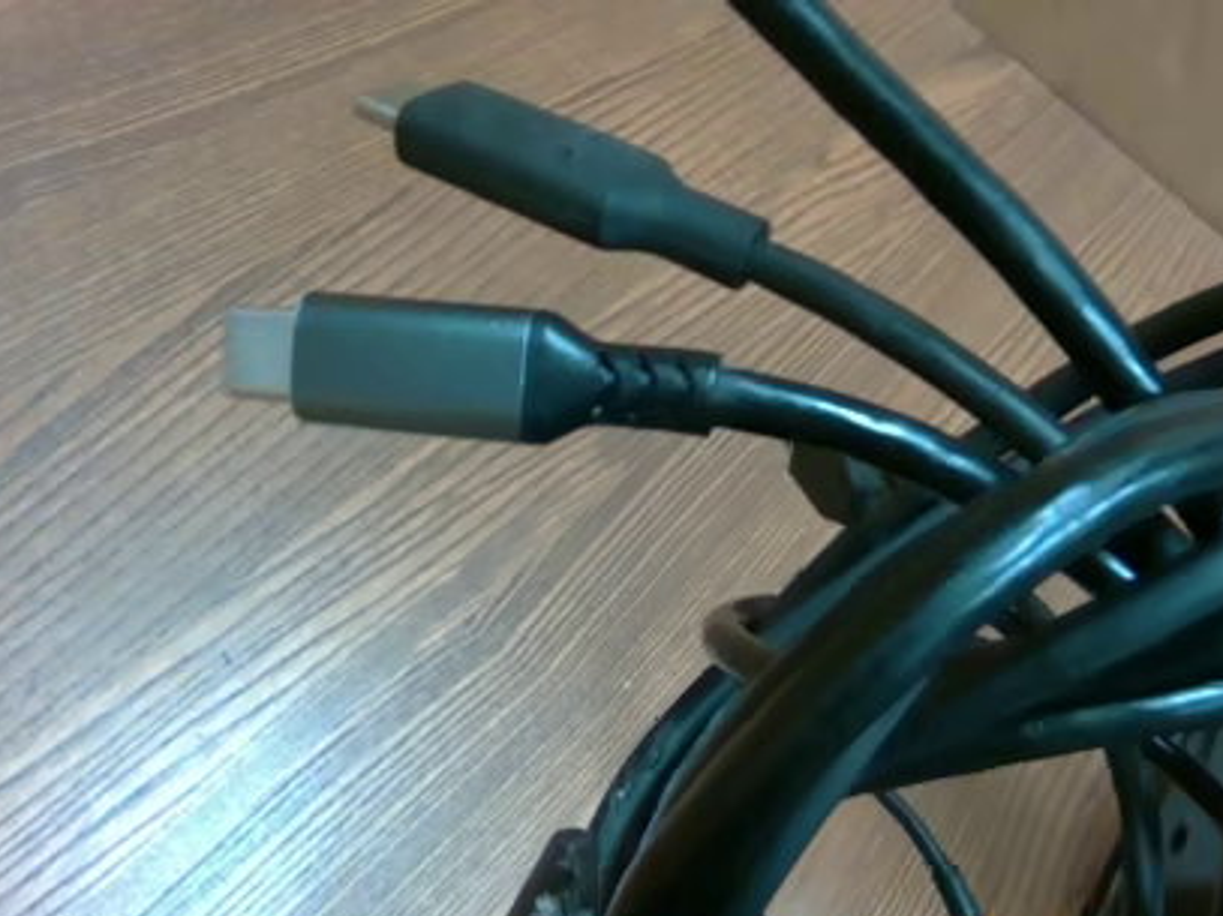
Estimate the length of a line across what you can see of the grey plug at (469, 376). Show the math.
Physical size ≈ 1.3 cm
Endpoints: (464, 437), (475, 305)
Size in pixels = √((475 − 464)² + (437 − 305)²) = 132 px
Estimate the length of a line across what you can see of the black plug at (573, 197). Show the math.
Physical size ≈ 1.1 cm
Endpoints: (559, 233), (599, 133)
Size in pixels = √((599 − 559)² + (233 − 133)²) = 108 px
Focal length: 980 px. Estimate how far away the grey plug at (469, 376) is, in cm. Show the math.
Depth = focal length × physical size ÷ size in pixels = 980 × 1.3 ÷ 132 = 9.7 cm
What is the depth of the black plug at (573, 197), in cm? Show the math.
Depth = focal length × physical size ÷ size in pixels = 980 × 1.1 ÷ 108 = 10.0 cm
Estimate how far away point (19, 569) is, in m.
0.37
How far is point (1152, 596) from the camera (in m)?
0.08
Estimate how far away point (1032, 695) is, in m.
0.08
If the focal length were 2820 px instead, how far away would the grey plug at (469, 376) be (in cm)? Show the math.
Depth = focal length × physical size ÷ size in pixels = 2820 × 1.3 ÷ 132 = 27.8 cm
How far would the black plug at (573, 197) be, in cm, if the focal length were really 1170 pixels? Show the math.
Depth = focal length × physical size ÷ size in pixels = 1170 × 1.1 ÷ 108 = 11.9 cm
